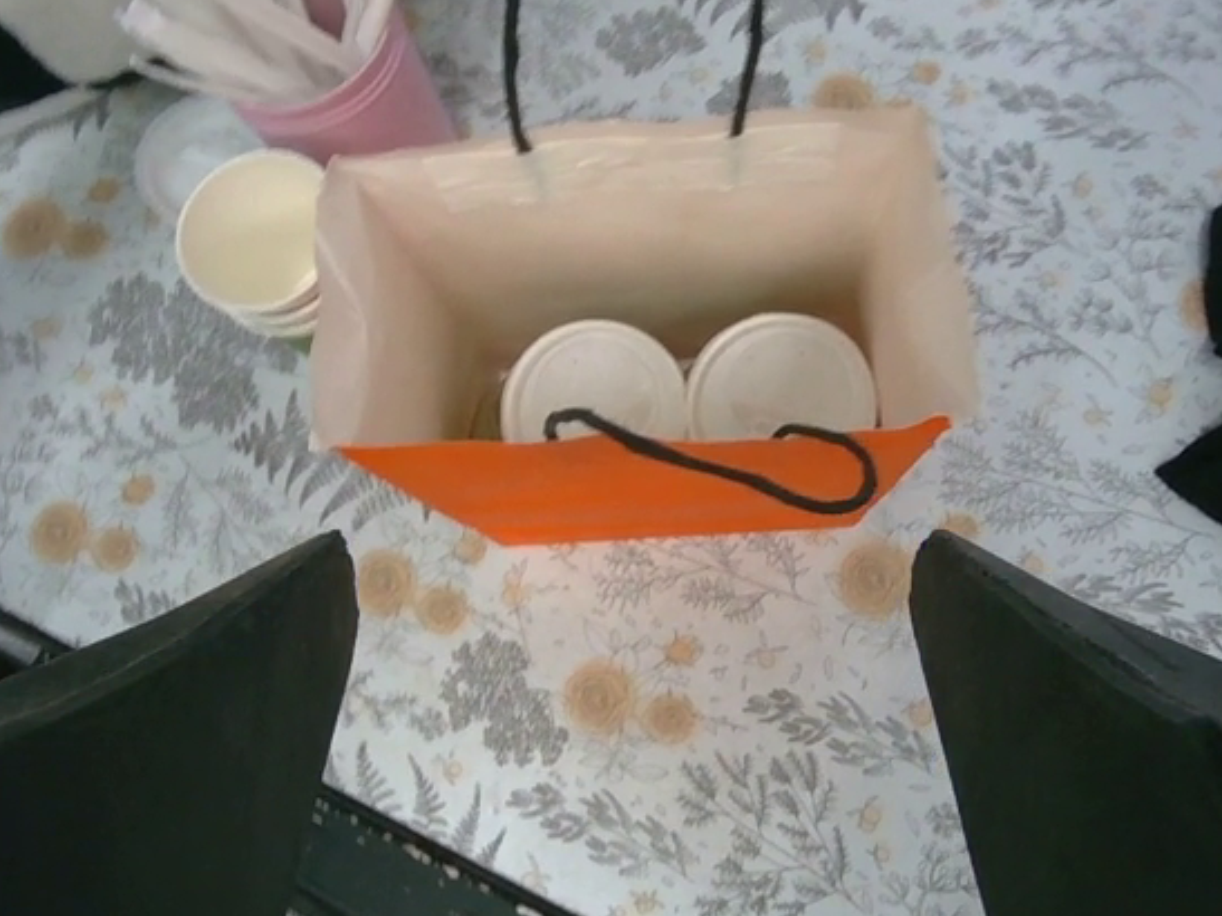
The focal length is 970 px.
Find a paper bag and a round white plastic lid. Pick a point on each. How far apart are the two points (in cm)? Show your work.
Paper bag: pixel (671, 229), depth ≈ 41.9 cm
Round white plastic lid: pixel (597, 367), depth ≈ 44.8 cm
Offset across the image ≈ 6.7 cm
Depth offset = 44.8 - 41.9 = 2.9 cm
Straight-line distance = √(offset across the image² + depth offset²) = √(6.7² + 2.9²) = 7.3 cm
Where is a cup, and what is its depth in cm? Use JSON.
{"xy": [380, 112], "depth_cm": 52.1}
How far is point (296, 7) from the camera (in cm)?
53.4
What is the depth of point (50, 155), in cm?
68.2
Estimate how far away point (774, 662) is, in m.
0.549
